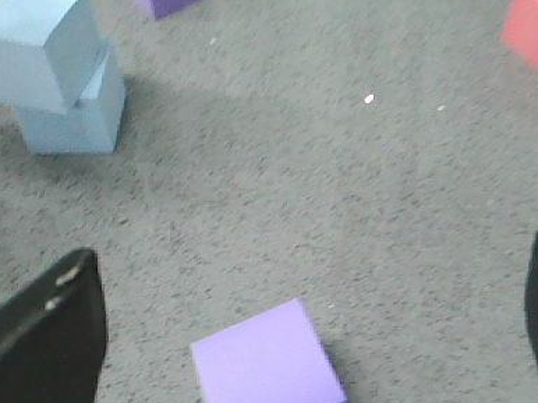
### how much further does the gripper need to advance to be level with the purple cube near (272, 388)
17 cm

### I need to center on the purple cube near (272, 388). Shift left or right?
left

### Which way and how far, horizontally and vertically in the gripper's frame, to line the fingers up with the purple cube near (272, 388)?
left 2 cm; down 18 cm

